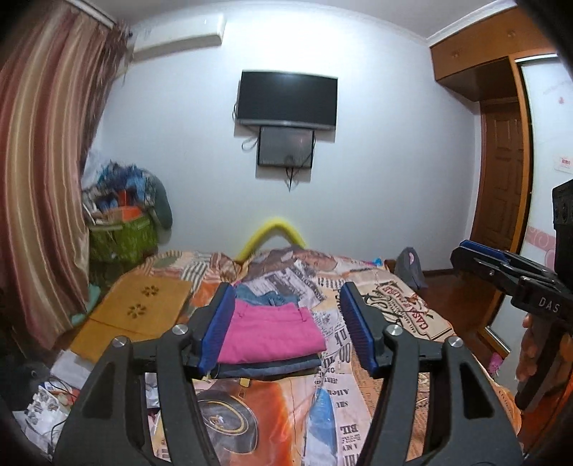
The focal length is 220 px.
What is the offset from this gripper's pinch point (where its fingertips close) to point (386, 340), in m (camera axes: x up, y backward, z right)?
(-0.007, 0.060, 0.038)

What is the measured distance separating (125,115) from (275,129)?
135.9 centimetres

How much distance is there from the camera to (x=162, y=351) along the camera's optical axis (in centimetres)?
6.0

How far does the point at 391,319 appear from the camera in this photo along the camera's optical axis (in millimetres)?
567

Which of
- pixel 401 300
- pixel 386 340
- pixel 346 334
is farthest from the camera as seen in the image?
pixel 401 300

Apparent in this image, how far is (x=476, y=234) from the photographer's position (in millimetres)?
1692

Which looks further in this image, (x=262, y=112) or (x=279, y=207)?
(x=279, y=207)

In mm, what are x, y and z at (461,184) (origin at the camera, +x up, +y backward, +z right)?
(480, -1728, 1812)

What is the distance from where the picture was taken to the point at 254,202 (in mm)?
1650

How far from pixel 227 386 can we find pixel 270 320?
0.194 metres

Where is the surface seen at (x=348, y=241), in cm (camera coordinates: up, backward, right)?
(-8.8, -180.1, 51.0)

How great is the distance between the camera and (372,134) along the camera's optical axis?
61.29 inches

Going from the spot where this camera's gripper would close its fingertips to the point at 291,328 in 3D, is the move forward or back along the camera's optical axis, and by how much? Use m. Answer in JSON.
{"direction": "forward", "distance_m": 0.342}

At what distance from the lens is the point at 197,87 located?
4.429ft

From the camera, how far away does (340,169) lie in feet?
5.327

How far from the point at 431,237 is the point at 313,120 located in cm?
157.9

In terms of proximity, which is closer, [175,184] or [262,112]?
[262,112]

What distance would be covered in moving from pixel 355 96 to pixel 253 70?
82.2cm

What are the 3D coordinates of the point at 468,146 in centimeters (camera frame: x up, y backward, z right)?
(89.2, -161.8, 191.5)

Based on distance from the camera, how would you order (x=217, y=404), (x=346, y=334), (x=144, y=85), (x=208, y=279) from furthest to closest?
(x=144, y=85) > (x=208, y=279) > (x=346, y=334) > (x=217, y=404)

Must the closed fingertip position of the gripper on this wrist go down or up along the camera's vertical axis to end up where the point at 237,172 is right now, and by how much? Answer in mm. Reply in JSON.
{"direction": "up", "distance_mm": 470}

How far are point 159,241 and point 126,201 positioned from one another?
508 millimetres

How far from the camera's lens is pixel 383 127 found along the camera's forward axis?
1542mm

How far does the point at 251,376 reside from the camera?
39.7 cm

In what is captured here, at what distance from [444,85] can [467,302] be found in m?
2.129

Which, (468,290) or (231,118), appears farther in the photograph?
(468,290)

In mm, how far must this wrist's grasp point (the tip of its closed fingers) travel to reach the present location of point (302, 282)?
693
